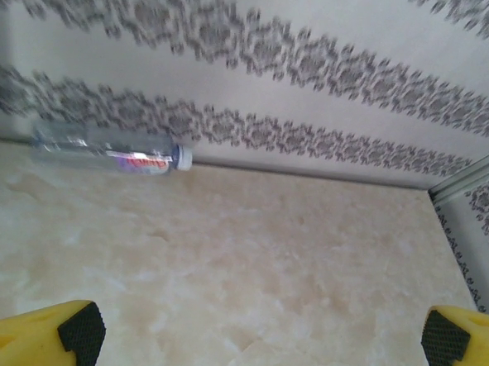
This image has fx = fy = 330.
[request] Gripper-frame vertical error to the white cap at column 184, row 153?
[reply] down 61 mm
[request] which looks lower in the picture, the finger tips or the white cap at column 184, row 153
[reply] the finger tips
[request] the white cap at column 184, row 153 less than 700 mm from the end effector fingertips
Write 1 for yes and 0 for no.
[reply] 1
